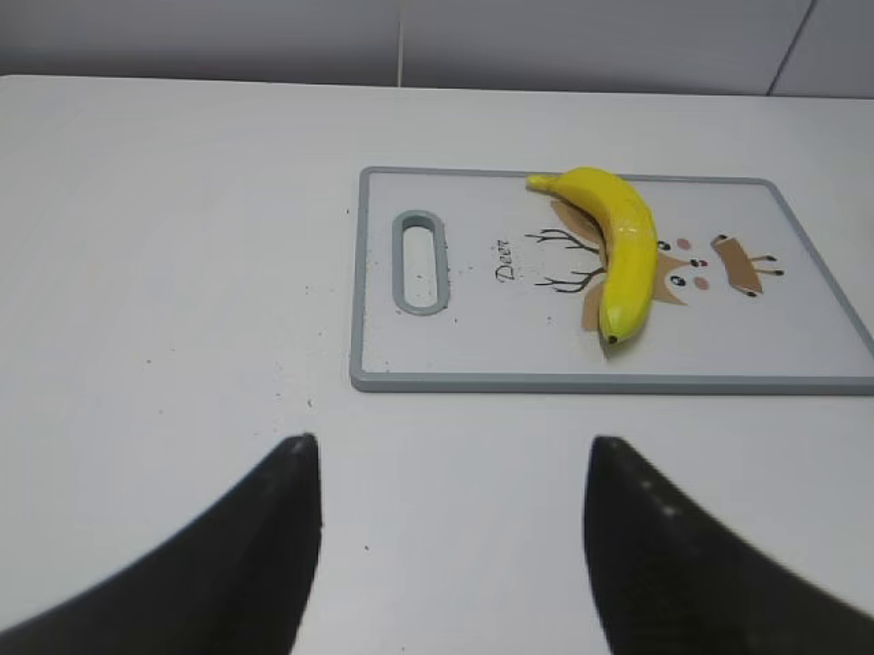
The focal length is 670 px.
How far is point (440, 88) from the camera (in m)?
0.684
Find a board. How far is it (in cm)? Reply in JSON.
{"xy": [466, 340], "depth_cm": 44.5}
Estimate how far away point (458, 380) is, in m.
0.423
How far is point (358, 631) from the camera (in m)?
0.325
